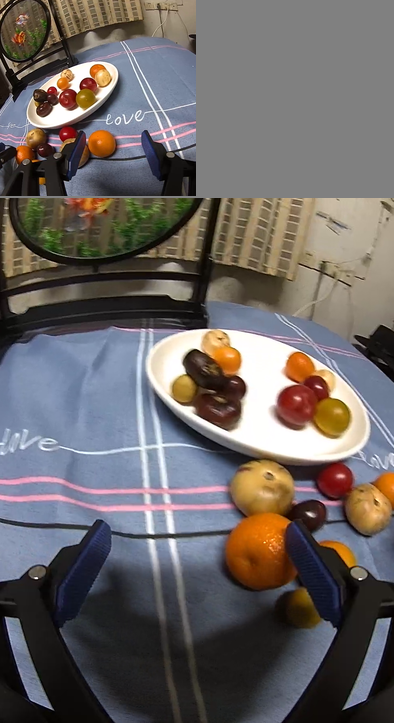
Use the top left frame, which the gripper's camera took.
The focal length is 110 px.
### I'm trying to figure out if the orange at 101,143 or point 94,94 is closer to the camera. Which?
the orange at 101,143

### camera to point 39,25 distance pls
34.4 centimetres

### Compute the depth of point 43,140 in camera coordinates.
19.2 centimetres

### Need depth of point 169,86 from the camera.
19.4 centimetres

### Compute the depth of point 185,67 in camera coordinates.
22.1 centimetres

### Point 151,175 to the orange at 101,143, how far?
7.4 centimetres

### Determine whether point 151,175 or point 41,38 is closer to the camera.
point 151,175

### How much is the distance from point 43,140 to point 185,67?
36.6 centimetres

